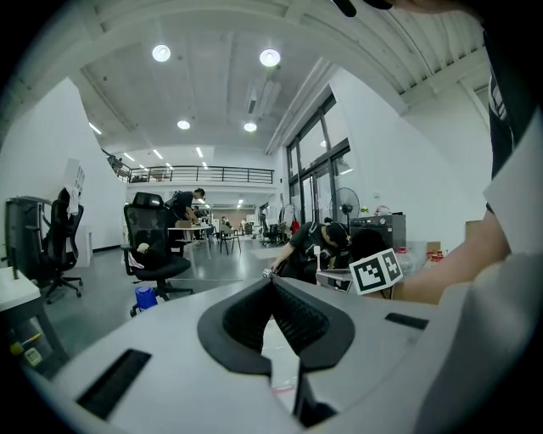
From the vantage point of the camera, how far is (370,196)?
2020mm

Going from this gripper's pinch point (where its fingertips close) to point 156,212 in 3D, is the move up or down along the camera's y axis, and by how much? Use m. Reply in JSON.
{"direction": "up", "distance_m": 0.078}

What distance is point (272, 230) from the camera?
5019 mm

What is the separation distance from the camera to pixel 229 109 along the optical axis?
4706 millimetres

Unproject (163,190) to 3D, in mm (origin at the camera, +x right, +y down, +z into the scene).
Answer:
(-5005, -1142, 4998)

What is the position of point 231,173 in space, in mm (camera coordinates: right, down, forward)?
(-2011, -2150, 6388)

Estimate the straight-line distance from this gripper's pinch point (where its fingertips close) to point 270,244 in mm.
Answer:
4917

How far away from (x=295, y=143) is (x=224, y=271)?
219.52 inches

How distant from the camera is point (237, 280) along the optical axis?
1724mm

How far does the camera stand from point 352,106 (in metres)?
2.07

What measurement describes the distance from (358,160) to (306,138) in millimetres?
3087

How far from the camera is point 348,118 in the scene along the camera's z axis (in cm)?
225.4

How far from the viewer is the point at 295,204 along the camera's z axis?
5.43 m

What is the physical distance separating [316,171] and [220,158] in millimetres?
4998

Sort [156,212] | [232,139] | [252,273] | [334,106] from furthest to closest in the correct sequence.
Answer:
[232,139], [334,106], [252,273], [156,212]

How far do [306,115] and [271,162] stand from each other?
3424 mm

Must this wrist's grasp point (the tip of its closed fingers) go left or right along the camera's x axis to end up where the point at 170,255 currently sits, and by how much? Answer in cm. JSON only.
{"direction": "left", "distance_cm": 108.4}

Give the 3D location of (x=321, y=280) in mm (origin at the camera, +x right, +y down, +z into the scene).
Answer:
(132, 169, 297)

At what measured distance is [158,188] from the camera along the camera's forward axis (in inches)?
193.21

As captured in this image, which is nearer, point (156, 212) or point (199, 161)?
point (156, 212)

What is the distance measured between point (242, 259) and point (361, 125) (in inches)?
153.74

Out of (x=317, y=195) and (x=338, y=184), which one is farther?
(x=317, y=195)

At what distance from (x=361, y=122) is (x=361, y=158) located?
805 mm

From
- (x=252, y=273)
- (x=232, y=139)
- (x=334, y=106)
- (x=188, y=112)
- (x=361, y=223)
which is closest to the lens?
(x=361, y=223)

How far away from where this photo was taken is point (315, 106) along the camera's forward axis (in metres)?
3.50

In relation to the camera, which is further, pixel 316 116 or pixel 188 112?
pixel 188 112

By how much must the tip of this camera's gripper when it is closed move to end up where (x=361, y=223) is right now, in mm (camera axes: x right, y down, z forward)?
(1174, 62, 1358)
